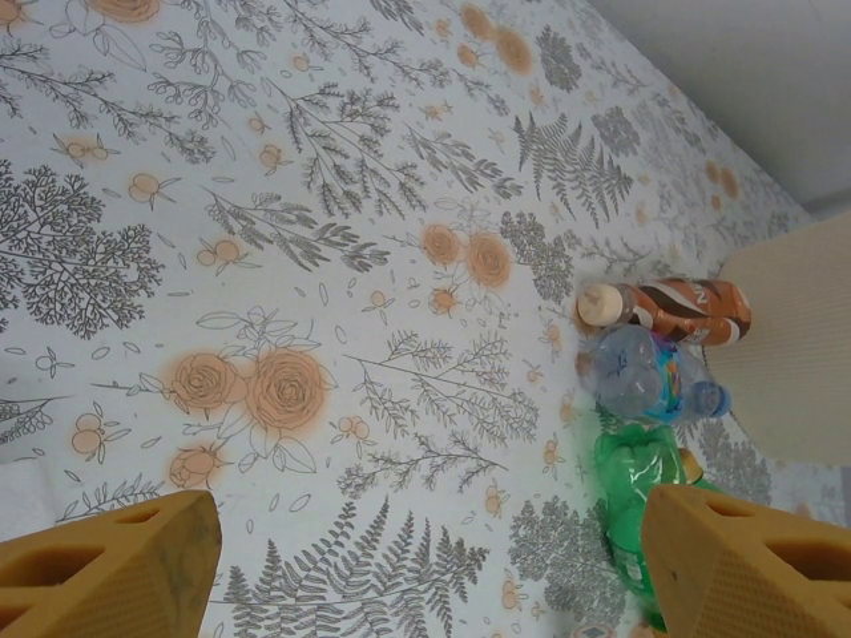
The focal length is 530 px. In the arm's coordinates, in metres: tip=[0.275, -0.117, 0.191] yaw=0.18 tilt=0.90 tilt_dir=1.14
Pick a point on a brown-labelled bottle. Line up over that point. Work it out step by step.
Brown-labelled bottle: at (693, 311)
Where the gripper would land: (199, 481)
Gap right in the picture ≈ 0.352 m
Gap up in the picture ≈ 0.117 m
Picture right, in the arm's axes = (cos(yaw), sin(yaw)) = (cos(0.18), sin(0.18)) = (0.984, 0.179)
Picture up, in the arm's axes = (-sin(yaw), cos(yaw)) = (-0.179, 0.984)
Move = gap right × picture right + gap up × picture up = 0.352 × (0.984, 0.179) + 0.117 × (-0.179, 0.984) = (0.325, 0.178) m
Goal = tip + move = (0.275, -0.117) + (0.325, 0.178) = (0.600, 0.061) m
Length of the move = √(0.325² + 0.178²) = 0.371 m
Lined up already (within 0.02 m)? 0.371 ≥ 0.02, so no
